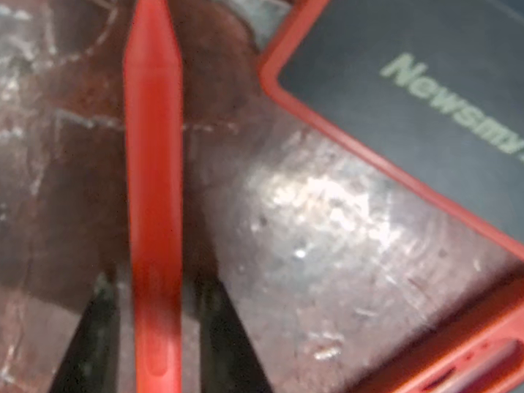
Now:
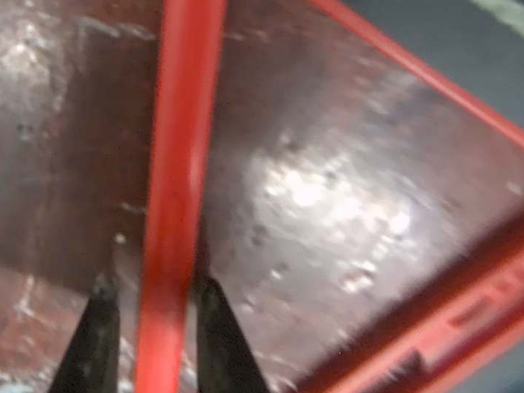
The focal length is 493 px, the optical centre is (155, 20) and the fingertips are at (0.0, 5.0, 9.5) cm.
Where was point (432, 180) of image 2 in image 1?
[398, 260]
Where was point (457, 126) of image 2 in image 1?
[418, 212]
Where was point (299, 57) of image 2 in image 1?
[268, 148]
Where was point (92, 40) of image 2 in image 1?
[68, 130]
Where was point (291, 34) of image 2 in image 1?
[260, 127]
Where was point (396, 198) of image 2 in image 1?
[363, 275]
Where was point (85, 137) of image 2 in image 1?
[62, 218]
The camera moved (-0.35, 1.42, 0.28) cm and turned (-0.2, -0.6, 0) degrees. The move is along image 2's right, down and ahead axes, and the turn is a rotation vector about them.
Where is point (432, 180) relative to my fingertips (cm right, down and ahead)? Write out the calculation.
Match in image 1: (398, 260)
Lens distortion: small
With the camera's turn undone = (398, 260) rotated by (0.2, 0.6, 0) degrees = (404, 259)
Shift in y = 259 − 180 = 79 px
Pixels from centre = 259 − 20 = 239 px
Depth = (focal length × move down − pixels from centre × move ahead) ÷ shift = (493 × 1.42 − 239 × 0.28) ÷ 79 = (700.06 − 66.92) ÷ 79 = 633.14 ÷ 79 = 8.0 cm
Right of the camera ≈ 4.5 cm
Down from the camera ≈ 2.4 cm
From the fingertips = (right, down, depth) − fingertips = (4.5, 2.4, 8.0) − (0.0, 5.0, 9.5) = (4.5, -2.6, -1.5) cm
Between the fingers? no
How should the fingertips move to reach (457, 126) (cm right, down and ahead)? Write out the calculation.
Match in image 1: (418, 212)
Lens distortion: small
With the camera's turn undone = (418, 212) rotated by (0.2, 0.6, 0) degrees = (424, 211)
Shift in y = 211 − 126 = 85 px
Pixels from centre = 211 − 20 = 191 px
Depth = (focal length × move down − pixels from centre × move ahead) ÷ shift = (493 × 1.42 − 191 × 0.28) ÷ 85 = (700.06 − 53.48) ÷ 85 = 646.58 ÷ 85 = 7.6 cm
Right of the camera = (x − centre x) × depth ÷ focal length = (457 − 155) × 7.6 ÷ 493 = 4.7 cm
Down from the camera = (y − centre y) × depth ÷ focal length = (126 − 20) × 7.6 ÷ 493 = 1.6 cm
From the fingertips = (right, down, depth) − fingertips = (4.7, 1.6, 7.6) − (0.0, 5.0, 9.5) = (4.7, -3.4, -1.9) cm
Between the fingers? no
